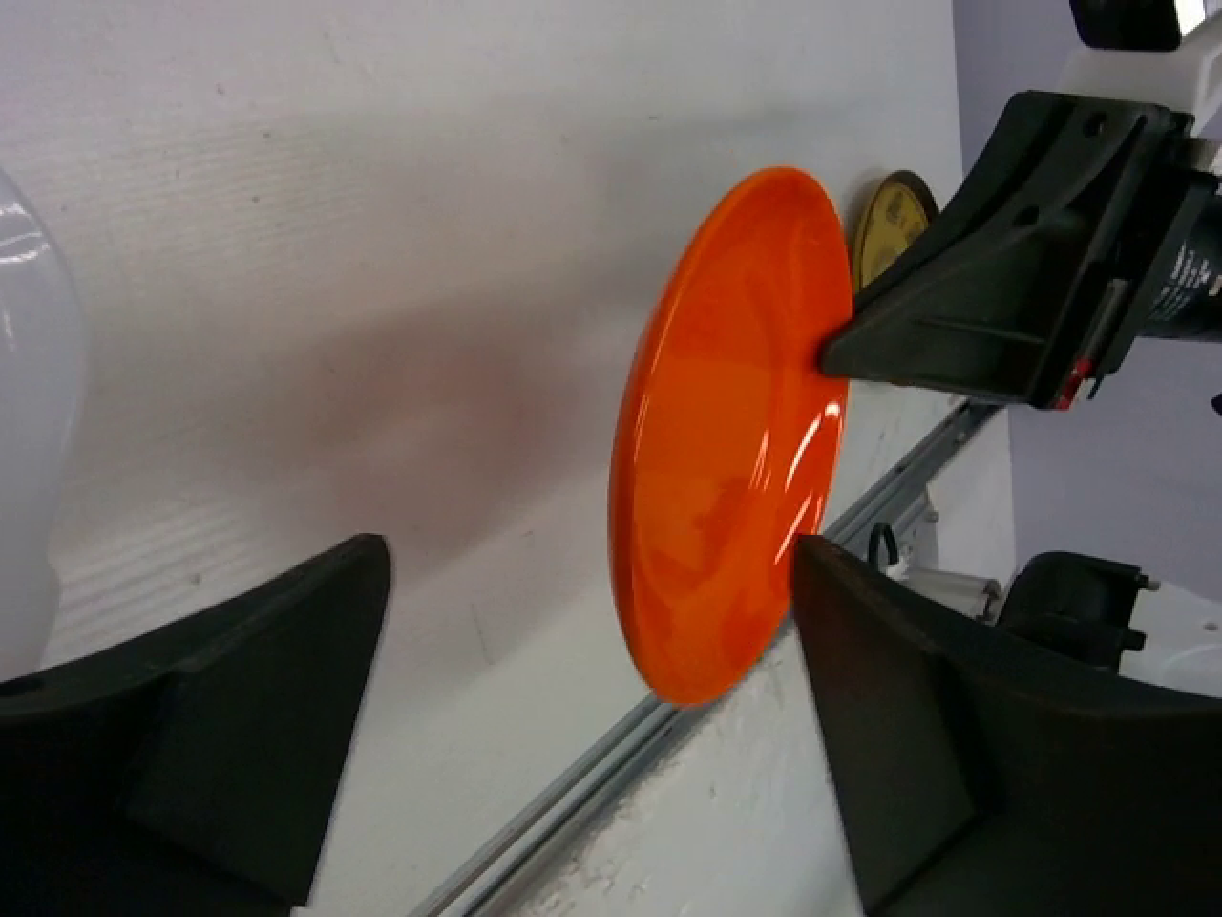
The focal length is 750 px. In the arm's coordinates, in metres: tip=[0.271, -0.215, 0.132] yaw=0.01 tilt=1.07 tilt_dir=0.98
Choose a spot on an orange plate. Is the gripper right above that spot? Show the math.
Orange plate: at (728, 438)
Where the gripper would land: (300, 500)
Gap right in the picture ≈ 0.090 m
Gap up in the picture ≈ 0.019 m
Picture right, in the arm's axes = (cos(yaw), sin(yaw)) = (cos(0.01), sin(0.01)) = (1.000, 0.010)
Picture up, in the arm's axes = (-sin(yaw), cos(yaw)) = (-0.010, 1.000)
Move = gap right × picture right + gap up × picture up = 0.090 × (1.000, 0.010) + 0.019 × (-0.010, 1.000) = (0.090, 0.020) m
Goal = tip + move = (0.271, -0.215) + (0.090, 0.020) = (0.361, -0.195) m
Length of the move = √(0.090² + 0.020²) = 0.092 m
Lined up (within 0.02 m)? 0.092 ≥ 0.02, so no
